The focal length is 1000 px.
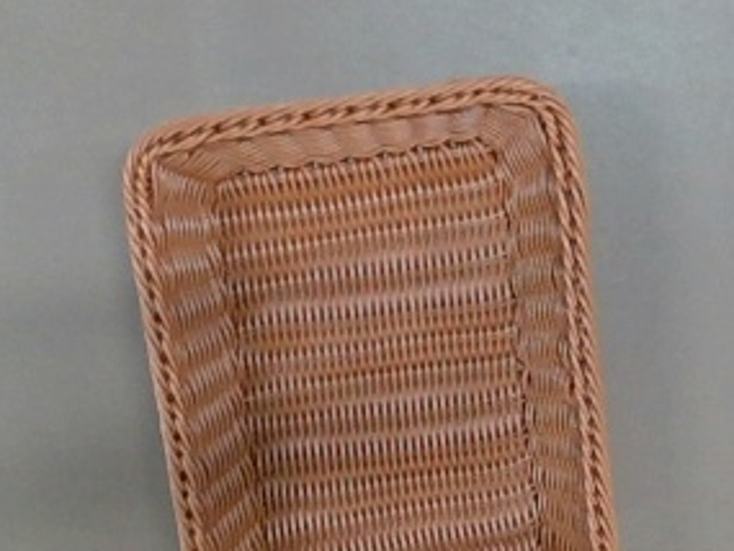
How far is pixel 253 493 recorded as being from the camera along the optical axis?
615 millimetres

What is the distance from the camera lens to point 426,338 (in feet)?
1.956

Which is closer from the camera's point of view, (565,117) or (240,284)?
(565,117)

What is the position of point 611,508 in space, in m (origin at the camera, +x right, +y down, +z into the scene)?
(0.138, 0.131, 0.549)

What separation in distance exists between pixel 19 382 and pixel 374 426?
22.0 cm

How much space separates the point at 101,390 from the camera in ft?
2.032

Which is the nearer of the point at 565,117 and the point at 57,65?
the point at 565,117

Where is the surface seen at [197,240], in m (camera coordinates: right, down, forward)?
(-0.097, -0.020, 0.585)

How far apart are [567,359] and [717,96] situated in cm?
17.9

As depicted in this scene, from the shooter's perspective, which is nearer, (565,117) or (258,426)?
(565,117)

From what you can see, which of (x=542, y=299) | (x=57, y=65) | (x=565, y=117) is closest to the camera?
(x=565, y=117)

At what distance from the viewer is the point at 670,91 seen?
57.1 centimetres

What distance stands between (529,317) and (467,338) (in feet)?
0.132

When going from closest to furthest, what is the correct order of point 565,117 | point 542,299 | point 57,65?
point 565,117 < point 542,299 < point 57,65

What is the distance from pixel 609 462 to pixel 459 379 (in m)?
0.103

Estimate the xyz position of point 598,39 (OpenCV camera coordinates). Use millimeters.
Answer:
(134, -136, 571)

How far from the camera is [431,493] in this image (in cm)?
60.9

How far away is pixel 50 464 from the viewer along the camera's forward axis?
628 millimetres

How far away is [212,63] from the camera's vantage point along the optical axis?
1.932 ft

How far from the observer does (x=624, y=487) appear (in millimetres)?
602

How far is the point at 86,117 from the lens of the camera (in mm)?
600

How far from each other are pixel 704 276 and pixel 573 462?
13.7 centimetres

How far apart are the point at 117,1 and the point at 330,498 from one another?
320mm
